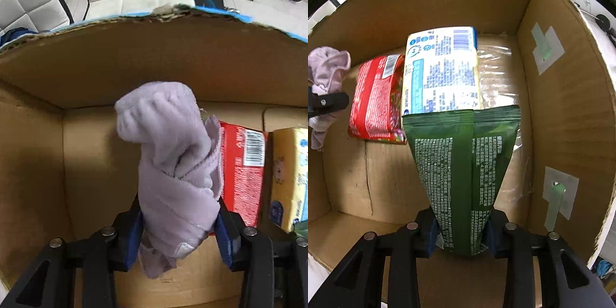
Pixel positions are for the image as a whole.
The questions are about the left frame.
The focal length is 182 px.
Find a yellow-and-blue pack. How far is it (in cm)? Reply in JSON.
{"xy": [304, 176], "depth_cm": 11.6}
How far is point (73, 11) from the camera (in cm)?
49.4
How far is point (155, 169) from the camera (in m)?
0.087
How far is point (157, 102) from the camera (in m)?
0.078
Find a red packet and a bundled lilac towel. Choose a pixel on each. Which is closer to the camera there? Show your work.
Red packet: pixel (242, 172), depth ≈ 13.2 cm
Bundled lilac towel: pixel (171, 161), depth ≈ 8.5 cm
Compare the depths: 8.5 < 13.2
Answer: bundled lilac towel
